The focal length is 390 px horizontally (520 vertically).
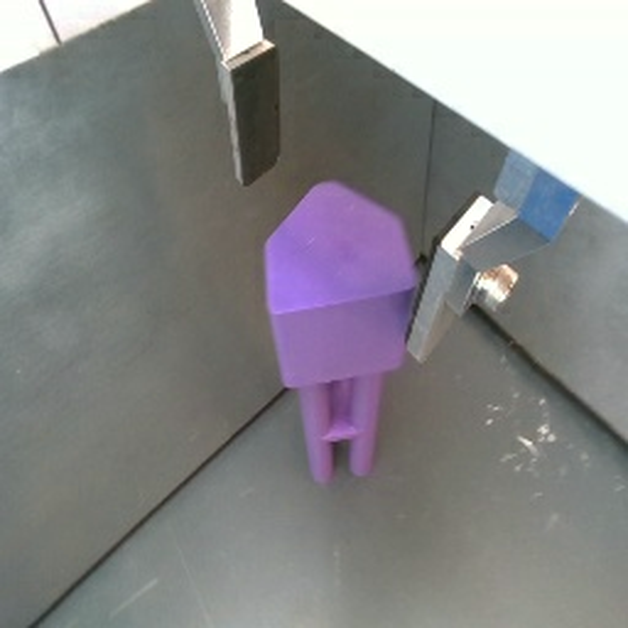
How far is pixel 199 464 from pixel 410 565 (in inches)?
5.64

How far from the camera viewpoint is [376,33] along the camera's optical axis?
0.264 feet

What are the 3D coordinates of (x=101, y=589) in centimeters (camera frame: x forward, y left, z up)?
(23.7, 12.7, -12.8)

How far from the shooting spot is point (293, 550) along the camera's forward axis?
0.783ft

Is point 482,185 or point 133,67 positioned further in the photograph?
point 482,185

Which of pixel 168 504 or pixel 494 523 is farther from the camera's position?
pixel 168 504

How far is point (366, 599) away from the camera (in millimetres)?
223

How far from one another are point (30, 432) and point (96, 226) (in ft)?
0.32

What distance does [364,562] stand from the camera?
0.23 metres

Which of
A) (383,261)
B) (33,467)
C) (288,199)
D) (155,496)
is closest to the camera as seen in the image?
(383,261)

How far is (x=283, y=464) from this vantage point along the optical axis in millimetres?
264

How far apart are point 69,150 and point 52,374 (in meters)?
0.10

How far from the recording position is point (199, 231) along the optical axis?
0.25 meters

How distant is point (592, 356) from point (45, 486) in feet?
1.14

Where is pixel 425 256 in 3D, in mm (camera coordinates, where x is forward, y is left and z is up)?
(329, -102, 39)

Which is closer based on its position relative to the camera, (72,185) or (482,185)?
(72,185)

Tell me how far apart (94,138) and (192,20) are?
8.5cm

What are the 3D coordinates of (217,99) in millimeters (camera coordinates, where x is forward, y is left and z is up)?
(253, 59, 108)

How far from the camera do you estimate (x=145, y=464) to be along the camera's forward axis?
0.806 feet

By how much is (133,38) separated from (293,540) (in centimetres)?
25.3

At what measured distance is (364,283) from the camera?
0.14 meters

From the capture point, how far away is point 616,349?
245mm

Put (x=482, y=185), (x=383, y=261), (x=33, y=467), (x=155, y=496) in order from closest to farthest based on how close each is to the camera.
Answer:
1. (x=383, y=261)
2. (x=33, y=467)
3. (x=155, y=496)
4. (x=482, y=185)
